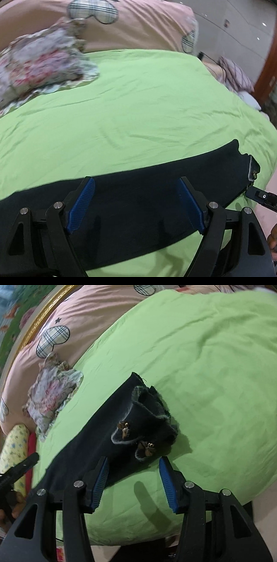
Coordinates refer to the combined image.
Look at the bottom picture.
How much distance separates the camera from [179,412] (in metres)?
0.147

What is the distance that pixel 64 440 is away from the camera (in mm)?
396

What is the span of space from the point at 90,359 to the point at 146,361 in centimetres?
39.2

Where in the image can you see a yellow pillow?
(16, 449)

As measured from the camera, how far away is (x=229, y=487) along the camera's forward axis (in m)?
0.082

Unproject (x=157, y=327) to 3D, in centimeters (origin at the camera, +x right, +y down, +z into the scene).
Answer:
(5.5, -26.5, 28.7)

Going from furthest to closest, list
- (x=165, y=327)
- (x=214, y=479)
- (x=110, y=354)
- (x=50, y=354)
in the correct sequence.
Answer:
(x=50, y=354)
(x=110, y=354)
(x=165, y=327)
(x=214, y=479)

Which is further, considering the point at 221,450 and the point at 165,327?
the point at 165,327

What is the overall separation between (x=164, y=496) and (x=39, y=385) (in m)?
0.693

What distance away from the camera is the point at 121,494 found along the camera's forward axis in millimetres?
147

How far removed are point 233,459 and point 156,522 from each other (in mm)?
96

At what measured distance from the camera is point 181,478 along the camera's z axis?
0.085 m

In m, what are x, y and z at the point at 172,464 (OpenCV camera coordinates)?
(0.035, 0.041, 0.127)

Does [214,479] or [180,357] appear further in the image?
[180,357]

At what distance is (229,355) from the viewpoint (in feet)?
0.402

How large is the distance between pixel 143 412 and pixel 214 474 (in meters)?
0.084

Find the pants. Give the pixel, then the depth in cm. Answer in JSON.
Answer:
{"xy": [96, 432], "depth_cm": 18.6}

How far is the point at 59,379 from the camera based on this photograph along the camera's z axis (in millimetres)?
502

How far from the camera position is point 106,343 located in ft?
1.575
